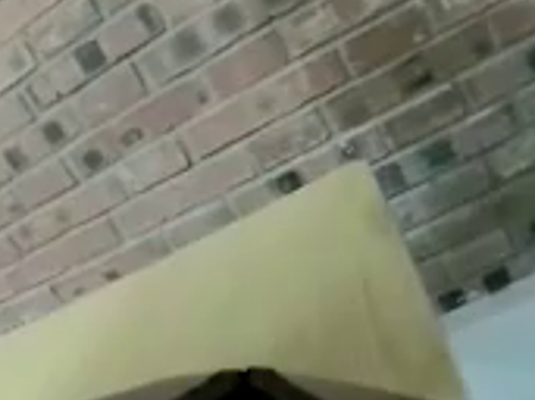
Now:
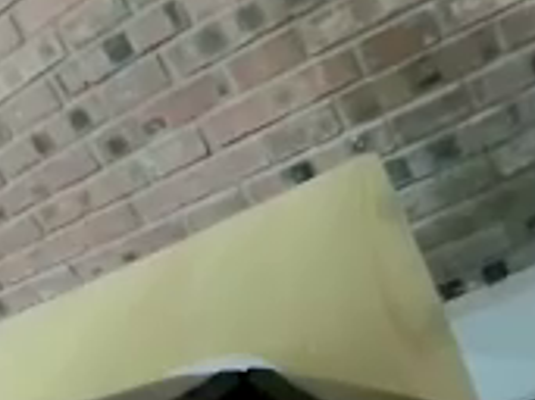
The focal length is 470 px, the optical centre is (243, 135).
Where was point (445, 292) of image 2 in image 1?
[445, 303]
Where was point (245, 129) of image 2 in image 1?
[227, 139]
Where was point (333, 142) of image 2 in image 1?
[320, 149]
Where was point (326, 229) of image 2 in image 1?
[315, 242]
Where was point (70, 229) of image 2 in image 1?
[49, 248]
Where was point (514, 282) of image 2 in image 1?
[517, 290]
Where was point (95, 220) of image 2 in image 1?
[74, 238]
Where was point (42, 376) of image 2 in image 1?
out of view
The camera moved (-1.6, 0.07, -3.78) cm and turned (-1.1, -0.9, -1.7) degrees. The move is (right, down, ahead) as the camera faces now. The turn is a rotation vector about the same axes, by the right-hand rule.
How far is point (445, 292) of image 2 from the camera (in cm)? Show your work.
Match in image 1: (445, 303)
Lens distortion: too large to triangulate
Estimated depth ~ 73.9 cm
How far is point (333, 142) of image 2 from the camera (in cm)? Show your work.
Match in image 1: (320, 149)
Lens distortion: small
Without the rotation = (320, 149) rotated by (1.1, 0.9, 1.7) degrees = (327, 142)
Disparity in x = 327 - 333 = -6 px, too small to triangulate
Estimated depth ~ 67.9 cm
